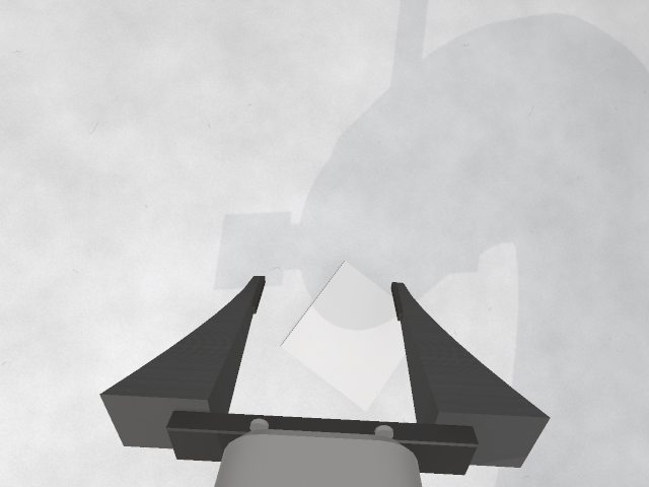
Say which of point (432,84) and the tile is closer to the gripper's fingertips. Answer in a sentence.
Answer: In the comparison of point (432,84) and the tile, the gripper's nearest is the tile.
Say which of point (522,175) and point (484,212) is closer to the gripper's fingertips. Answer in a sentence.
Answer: In the comparison of point (522,175) and point (484,212), the gripper's nearest is point (484,212).
